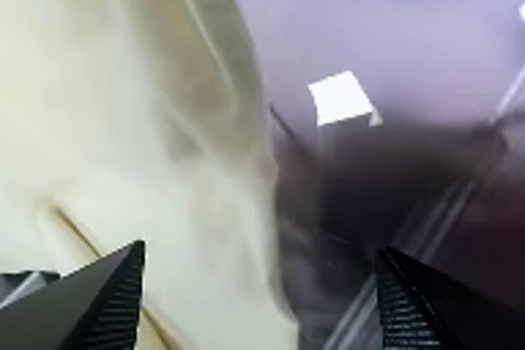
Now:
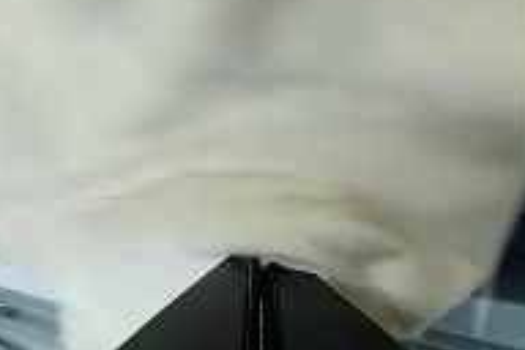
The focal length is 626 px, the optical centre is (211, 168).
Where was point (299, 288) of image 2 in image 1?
on the gripper
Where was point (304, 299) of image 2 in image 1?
on the gripper
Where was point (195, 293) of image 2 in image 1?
on the gripper
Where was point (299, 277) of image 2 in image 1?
on the gripper
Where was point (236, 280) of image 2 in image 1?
on the gripper
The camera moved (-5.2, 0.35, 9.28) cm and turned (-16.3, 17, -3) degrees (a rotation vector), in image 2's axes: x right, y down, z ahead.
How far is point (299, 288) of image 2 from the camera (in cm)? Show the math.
Same point in image 1: it moves with the camera, so can't triangulate
Estimated depth ≈ 13.1 cm
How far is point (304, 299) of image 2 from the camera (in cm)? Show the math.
Same point in image 1: it moves with the camera, so can't triangulate
Estimated depth ≈ 12.5 cm
